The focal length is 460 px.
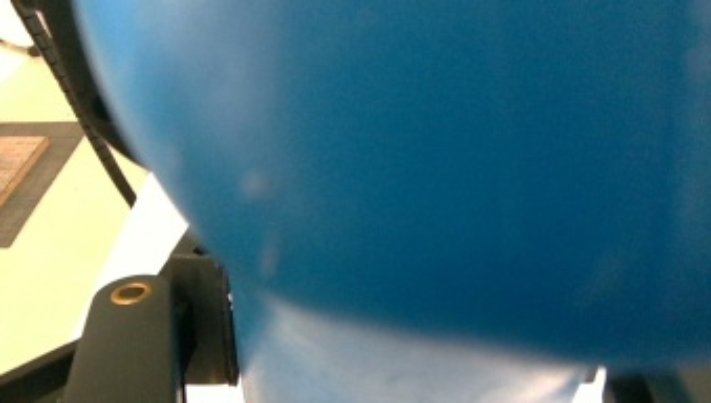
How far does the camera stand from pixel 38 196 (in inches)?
59.35

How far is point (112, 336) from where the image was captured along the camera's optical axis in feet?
0.21

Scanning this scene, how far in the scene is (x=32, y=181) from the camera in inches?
61.30

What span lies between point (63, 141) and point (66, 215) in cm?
44.7

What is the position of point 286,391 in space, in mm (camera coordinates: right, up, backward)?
(-12, -31, -76)

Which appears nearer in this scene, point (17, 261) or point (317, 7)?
point (317, 7)

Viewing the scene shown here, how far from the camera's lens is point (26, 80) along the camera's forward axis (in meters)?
2.01

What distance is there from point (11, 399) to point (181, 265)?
3.1 cm

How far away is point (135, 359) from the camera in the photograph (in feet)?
0.20

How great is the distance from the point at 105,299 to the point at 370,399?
0.04 meters

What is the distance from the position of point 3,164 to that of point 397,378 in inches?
79.44

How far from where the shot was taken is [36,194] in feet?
4.96

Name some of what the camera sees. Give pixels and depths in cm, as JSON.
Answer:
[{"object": "bottle", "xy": [460, 122], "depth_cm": 4.1}]

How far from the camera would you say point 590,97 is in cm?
3.9

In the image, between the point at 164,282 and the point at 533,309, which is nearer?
the point at 533,309

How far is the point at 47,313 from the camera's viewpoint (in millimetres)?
1190

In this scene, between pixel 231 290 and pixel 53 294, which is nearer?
pixel 231 290

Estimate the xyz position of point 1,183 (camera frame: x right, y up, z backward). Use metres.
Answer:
(-1.248, 0.062, -1.520)
